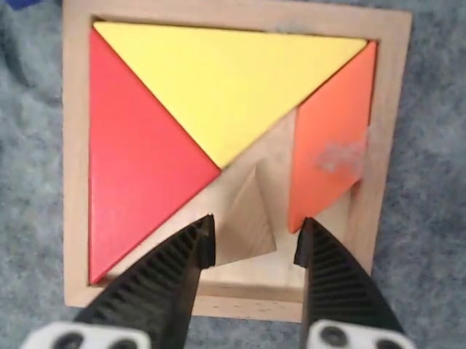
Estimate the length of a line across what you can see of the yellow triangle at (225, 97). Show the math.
True size ≈ 4.9 cm
Edges: (220, 168), (230, 30)
Size in pixels = √((230 − 220)² + (168 − 30)²) = 138 px
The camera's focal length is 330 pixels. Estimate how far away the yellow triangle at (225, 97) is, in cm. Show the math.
Distance = focal length × true size ÷ size in pixels = 330 × 4.9 ÷ 138 = 11.7 cm
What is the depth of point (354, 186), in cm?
13.0
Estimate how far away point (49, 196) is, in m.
0.138
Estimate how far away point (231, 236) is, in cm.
13.2
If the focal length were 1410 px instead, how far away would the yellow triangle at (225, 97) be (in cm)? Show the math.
Distance = focal length × true size ÷ size in pixels = 1410 × 4.9 ÷ 138 = 50.1 cm
